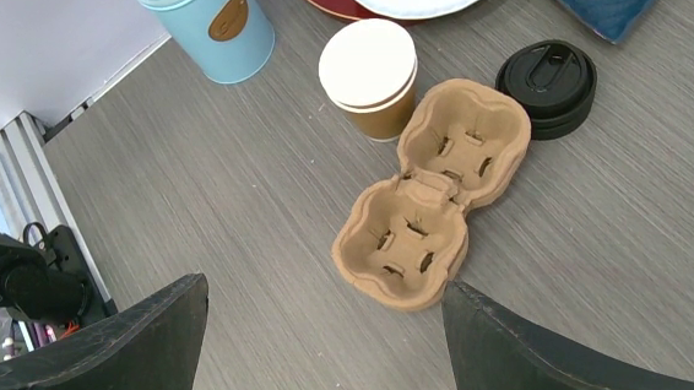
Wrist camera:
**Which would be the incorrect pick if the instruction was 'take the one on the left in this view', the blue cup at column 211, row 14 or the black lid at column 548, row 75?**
the black lid

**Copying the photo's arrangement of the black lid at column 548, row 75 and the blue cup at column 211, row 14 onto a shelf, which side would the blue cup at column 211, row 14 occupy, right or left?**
left

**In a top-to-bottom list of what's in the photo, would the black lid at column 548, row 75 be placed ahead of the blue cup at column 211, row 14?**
no

